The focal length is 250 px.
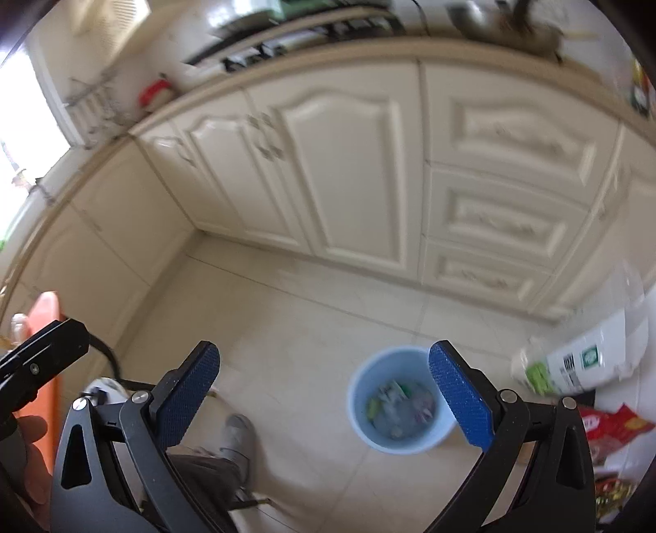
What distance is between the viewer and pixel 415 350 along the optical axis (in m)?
0.533

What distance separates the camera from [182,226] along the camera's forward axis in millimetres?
1243

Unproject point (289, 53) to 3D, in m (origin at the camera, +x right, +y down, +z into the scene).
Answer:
(-0.075, -0.481, 0.405)

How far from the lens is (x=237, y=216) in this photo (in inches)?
40.42

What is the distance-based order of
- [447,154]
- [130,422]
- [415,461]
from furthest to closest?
[415,461], [447,154], [130,422]

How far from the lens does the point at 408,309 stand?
0.854 meters

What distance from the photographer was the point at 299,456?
0.631m

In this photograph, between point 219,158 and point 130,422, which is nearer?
point 130,422

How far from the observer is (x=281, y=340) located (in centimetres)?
89.2

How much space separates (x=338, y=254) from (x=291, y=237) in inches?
7.96

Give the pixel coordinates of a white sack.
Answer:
(591, 361)

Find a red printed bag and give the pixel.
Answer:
[611, 427]

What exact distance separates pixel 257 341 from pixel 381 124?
821 millimetres

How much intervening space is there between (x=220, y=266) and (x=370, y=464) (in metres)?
1.076

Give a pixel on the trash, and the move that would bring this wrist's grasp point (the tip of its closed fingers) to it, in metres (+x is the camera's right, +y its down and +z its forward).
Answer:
(399, 403), offset (0.223, 0.353, 0.513)

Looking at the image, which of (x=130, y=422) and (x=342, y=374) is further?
(x=342, y=374)

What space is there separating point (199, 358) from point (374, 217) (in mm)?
653

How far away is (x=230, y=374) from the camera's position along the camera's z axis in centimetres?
84.7

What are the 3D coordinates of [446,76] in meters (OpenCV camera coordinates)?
(0.208, -0.326, 0.294)

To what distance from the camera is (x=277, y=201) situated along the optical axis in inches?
32.24
